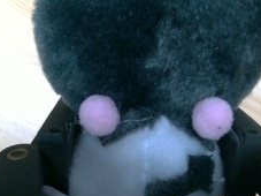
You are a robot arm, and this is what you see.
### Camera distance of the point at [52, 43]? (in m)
0.07 m

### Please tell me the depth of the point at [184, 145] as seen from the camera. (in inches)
3 in

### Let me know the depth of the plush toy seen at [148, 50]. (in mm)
64 mm

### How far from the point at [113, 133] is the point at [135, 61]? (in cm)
2 cm

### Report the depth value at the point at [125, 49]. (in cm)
6 cm

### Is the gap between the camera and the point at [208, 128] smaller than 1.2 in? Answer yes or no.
no

